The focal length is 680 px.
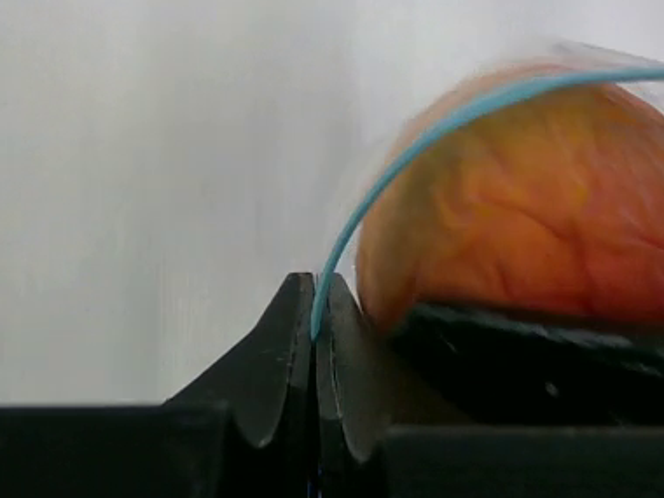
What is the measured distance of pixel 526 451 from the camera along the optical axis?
0.034m

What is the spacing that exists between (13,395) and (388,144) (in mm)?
199

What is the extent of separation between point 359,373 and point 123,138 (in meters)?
0.192

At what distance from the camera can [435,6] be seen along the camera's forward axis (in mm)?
363

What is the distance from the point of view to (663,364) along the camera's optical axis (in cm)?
8.1

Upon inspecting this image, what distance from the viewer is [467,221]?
0.103 meters

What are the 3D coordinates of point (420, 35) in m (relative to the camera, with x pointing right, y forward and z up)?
(0.046, 0.355, 0.112)

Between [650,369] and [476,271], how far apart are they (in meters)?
0.028

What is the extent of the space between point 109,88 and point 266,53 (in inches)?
2.96

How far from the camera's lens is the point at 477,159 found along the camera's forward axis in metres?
0.105

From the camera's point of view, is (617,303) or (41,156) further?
(41,156)

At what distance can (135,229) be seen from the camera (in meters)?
0.256

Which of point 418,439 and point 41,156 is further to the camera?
point 41,156

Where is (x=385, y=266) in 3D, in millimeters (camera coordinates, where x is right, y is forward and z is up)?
(9, 112, -3)

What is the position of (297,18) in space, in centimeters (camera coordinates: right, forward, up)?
(-1.6, 30.7, 10.6)

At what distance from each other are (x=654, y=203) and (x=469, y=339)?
0.110ft

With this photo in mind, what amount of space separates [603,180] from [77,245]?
194mm

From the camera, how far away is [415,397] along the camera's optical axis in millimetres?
84

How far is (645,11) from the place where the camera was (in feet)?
1.645

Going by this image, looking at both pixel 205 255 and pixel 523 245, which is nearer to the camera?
pixel 523 245

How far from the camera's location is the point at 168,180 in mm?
265

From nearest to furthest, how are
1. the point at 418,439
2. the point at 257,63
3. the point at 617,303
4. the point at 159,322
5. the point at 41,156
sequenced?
1. the point at 418,439
2. the point at 617,303
3. the point at 41,156
4. the point at 159,322
5. the point at 257,63

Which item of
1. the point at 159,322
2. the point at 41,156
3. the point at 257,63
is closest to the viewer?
the point at 41,156
